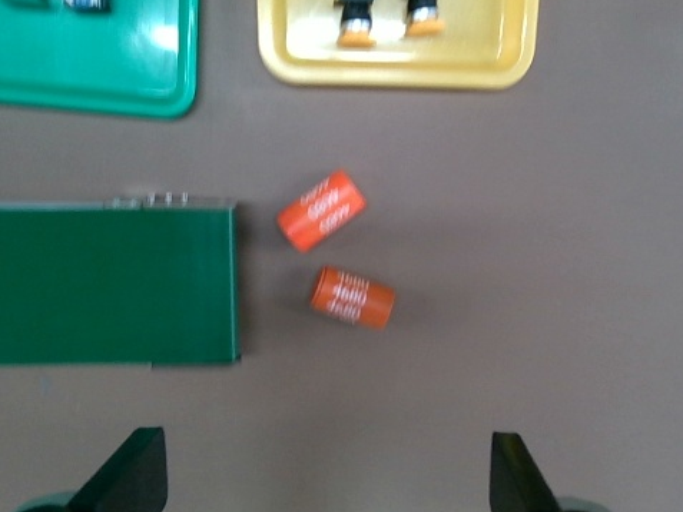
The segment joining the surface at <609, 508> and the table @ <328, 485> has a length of 35.8 cm.
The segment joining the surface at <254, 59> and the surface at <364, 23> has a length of 11.3 cm.
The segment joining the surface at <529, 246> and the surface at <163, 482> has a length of 51.7 cm.
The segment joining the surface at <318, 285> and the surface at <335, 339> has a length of 8.2 cm.
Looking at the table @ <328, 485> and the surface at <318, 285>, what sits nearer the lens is the surface at <318, 285>.
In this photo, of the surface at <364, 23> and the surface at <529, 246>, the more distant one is the surface at <529, 246>.
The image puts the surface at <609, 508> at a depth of 68.5 cm.
